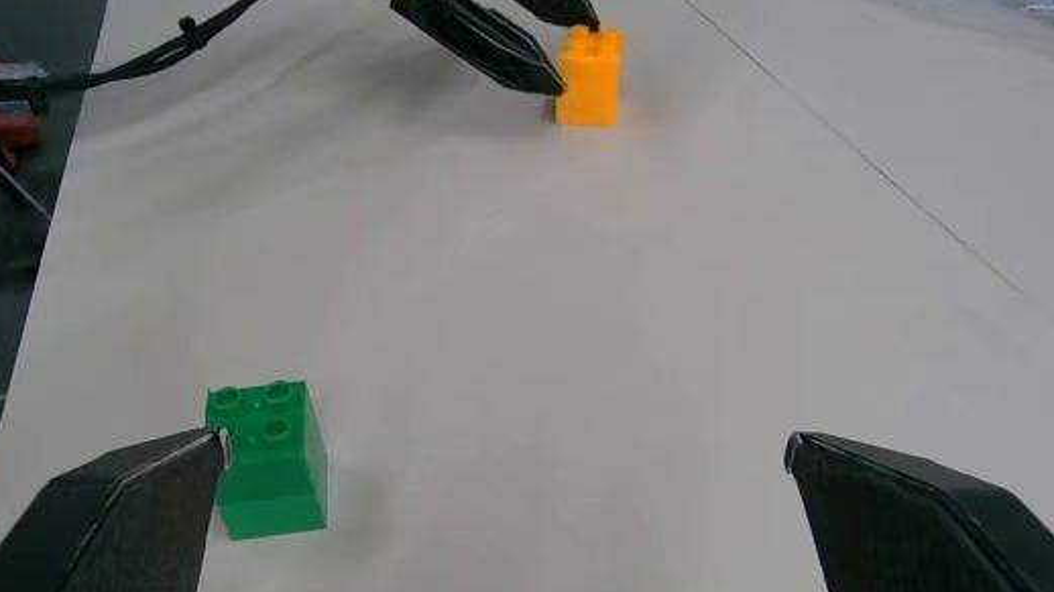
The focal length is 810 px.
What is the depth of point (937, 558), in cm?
7.1
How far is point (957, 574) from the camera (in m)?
0.068
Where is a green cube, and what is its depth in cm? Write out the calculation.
Location: (273, 485)
Opposite edges: (259, 387), (278, 534)
Size in pixels = √((278 − 259)² + (534 − 387)²) = 148 px
True size ≈ 4.5 cm
Depth = focal length × true size ÷ size in pixels = 810 × 4.5 ÷ 148 = 24.6 cm
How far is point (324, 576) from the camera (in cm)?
23.6
